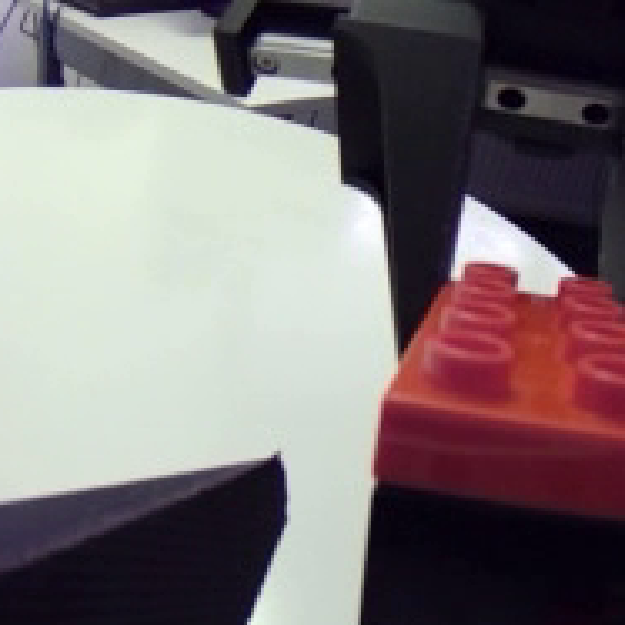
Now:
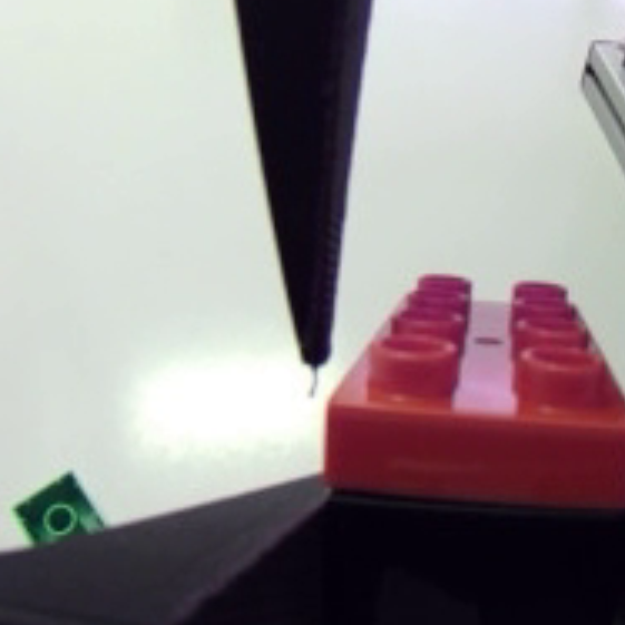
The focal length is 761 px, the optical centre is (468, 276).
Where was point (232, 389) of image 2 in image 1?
hidden
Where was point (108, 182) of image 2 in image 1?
[93, 406]
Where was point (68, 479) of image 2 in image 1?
out of view
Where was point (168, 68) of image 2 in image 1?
[156, 306]
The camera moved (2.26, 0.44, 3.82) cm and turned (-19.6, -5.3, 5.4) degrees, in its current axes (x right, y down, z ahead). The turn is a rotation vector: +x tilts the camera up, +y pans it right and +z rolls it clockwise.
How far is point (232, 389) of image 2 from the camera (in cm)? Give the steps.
In image 1: hidden, so can't triangulate
Depth ≈ 32.4 cm
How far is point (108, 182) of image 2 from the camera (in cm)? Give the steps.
In image 1: (93, 406)
Lens distortion: too large to triangulate
Depth ≈ 40.1 cm
